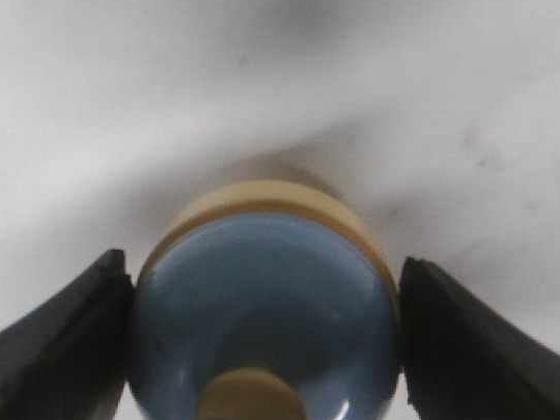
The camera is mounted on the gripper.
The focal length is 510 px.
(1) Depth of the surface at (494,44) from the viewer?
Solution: About 138 millimeters.
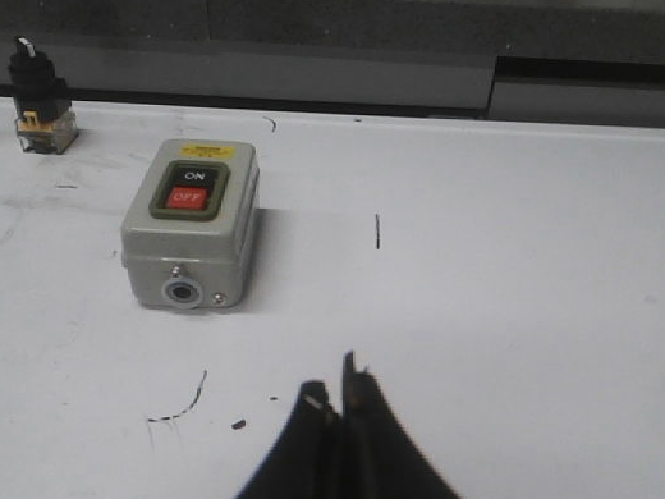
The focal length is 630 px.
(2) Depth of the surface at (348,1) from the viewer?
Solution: About 456 millimeters.
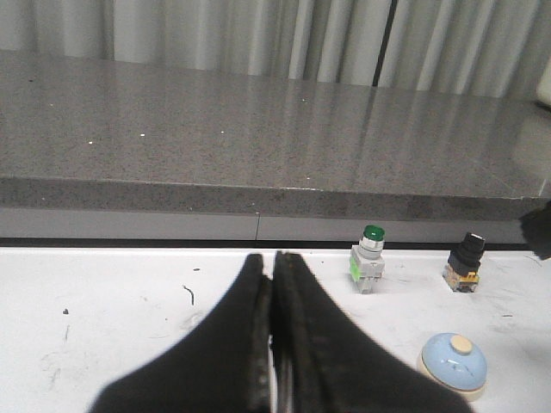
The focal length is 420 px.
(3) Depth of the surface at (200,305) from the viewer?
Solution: About 461 millimeters.
